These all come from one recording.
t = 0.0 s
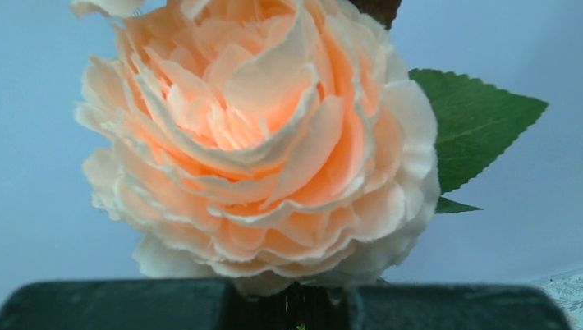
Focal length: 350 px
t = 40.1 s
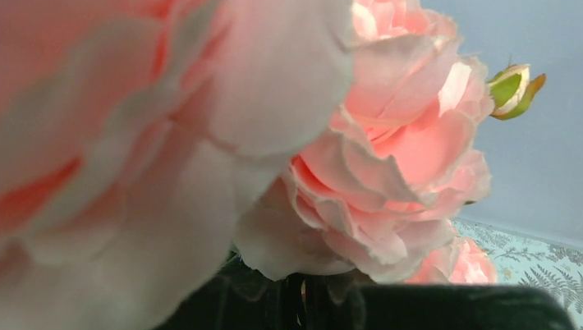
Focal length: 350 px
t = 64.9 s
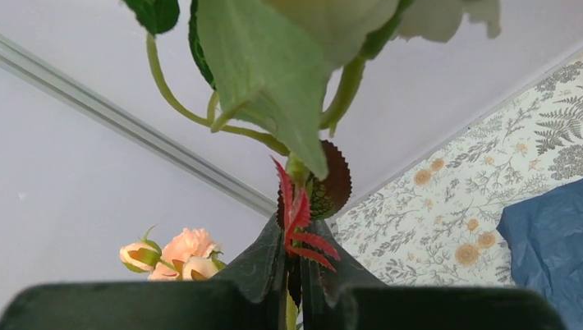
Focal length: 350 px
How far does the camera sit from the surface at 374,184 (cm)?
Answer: 81.8 cm.
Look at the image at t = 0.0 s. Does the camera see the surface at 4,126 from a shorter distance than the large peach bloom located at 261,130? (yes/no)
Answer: No.
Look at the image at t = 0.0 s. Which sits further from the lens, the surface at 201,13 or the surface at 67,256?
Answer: The surface at 67,256.
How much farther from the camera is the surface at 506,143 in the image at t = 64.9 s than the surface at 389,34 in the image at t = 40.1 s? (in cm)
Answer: 56.9 cm.
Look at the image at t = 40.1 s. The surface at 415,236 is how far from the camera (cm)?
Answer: 7.7 cm.
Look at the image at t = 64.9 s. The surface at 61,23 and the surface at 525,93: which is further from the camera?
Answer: The surface at 525,93.
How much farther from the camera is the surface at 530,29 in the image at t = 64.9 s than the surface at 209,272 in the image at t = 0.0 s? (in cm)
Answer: 52.5 cm.
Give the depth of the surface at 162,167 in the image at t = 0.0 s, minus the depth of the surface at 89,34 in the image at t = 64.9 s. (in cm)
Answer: -49.6 cm.
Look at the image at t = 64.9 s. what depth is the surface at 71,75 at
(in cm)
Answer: 60.4 cm.
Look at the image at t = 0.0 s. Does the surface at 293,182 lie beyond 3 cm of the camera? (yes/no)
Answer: Yes.
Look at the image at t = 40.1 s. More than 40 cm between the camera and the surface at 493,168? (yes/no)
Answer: Yes.
